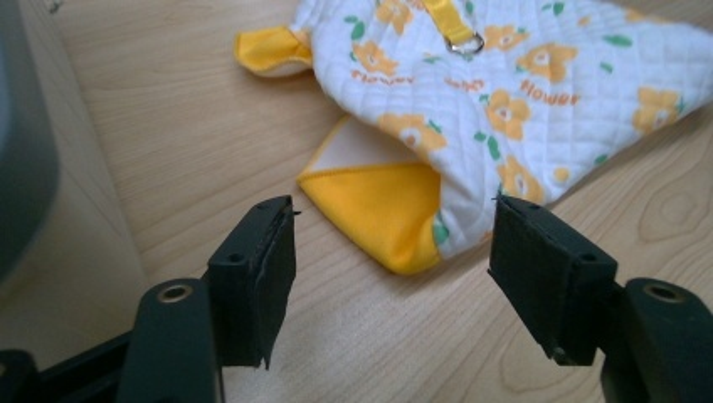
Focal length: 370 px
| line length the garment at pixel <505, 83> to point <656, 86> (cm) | 7.0 |
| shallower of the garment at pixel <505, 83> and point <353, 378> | point <353, 378> |
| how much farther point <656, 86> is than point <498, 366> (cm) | 4.4 |
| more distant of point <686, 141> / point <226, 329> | point <686, 141> |
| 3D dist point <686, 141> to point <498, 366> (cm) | 17.6 |
